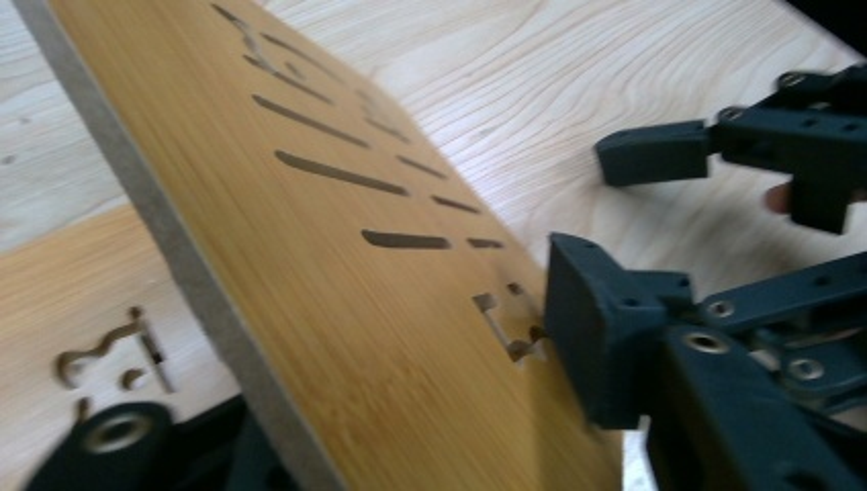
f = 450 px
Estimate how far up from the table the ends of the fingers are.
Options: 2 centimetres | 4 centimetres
4 centimetres
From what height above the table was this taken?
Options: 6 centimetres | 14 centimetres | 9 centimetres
14 centimetres
